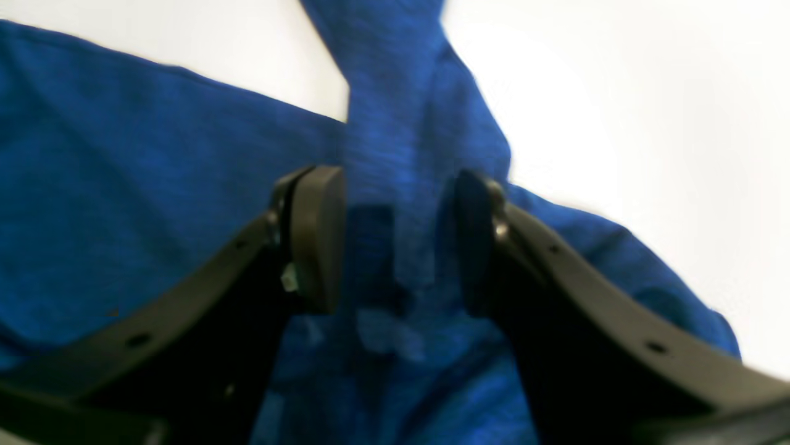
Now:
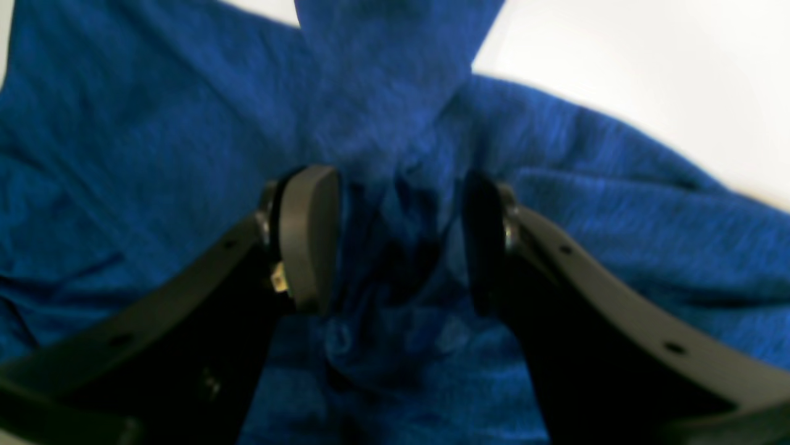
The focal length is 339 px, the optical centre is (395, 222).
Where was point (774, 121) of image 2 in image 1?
[551, 163]
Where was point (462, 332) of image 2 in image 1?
[293, 352]
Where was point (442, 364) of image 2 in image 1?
[274, 384]
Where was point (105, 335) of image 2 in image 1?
on the gripper
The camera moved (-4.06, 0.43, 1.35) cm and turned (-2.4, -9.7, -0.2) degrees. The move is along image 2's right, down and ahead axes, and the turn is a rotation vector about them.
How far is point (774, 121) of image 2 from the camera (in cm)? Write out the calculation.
Same point in image 1: (551, 163)
Lens distortion: too large to triangulate
Depth by eye: about 11.0 cm
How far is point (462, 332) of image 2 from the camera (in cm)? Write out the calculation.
Same point in image 1: (293, 352)
Lens distortion: small
With the camera's turn undone = (293, 352) rotated by (2.4, 9.7, 0.2) degrees = (354, 331)
Shift in x = 354 - 462 = -108 px
Pixels from centre = 354 - 395 = -41 px
Depth = (focal length * move right - pixels from centre * move ahead) / shift = (339 * (-4.06) - (-41) * 1.35) / (-108) = (-1376.34 - (-55.35)) / (-108) = -1320.99 / (-108) = 12.2 cm
